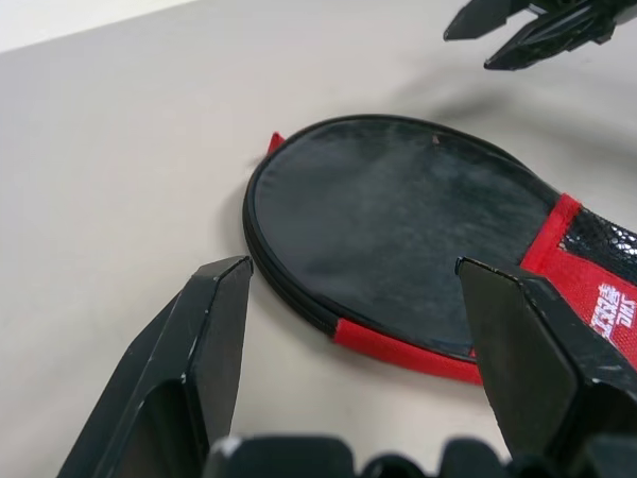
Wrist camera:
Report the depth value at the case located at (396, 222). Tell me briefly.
22.6 cm.

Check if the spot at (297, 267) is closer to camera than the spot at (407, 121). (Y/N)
Y

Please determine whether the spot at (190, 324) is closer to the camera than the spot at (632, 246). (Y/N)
Y

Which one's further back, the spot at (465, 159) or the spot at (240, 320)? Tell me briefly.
The spot at (465, 159) is the farther one.

